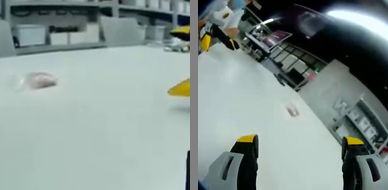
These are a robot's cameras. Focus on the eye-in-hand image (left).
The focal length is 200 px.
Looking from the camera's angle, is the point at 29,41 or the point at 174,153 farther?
the point at 29,41

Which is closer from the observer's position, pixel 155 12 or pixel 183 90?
pixel 183 90

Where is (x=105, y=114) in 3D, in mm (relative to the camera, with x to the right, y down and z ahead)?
(17, 33, 319)

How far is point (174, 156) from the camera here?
201 mm

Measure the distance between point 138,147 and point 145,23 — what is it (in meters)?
4.073

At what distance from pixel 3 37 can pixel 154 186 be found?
1.448 metres

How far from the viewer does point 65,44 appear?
2.533m

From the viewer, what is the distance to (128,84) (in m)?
0.489

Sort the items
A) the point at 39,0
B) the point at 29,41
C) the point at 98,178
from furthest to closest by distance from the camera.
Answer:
the point at 29,41 > the point at 39,0 > the point at 98,178

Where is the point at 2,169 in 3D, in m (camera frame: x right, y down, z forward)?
(-0.095, 0.082, 0.180)

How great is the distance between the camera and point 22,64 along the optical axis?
0.807 m

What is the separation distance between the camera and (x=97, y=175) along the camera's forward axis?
0.593 ft

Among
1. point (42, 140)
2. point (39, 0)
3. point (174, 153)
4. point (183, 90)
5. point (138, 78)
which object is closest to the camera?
point (174, 153)

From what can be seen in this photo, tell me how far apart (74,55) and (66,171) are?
885 mm

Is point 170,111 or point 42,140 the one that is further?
point 170,111

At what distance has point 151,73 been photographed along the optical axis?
0.592m

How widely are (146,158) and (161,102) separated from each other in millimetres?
179

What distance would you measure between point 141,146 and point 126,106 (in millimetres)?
130

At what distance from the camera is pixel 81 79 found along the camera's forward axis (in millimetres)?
543

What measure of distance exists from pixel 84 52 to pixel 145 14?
122.61 inches

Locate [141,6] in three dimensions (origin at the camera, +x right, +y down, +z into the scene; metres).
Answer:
(0.817, -1.483, 3.015)

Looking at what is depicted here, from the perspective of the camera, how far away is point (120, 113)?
325 mm

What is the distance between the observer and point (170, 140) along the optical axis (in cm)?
23.3
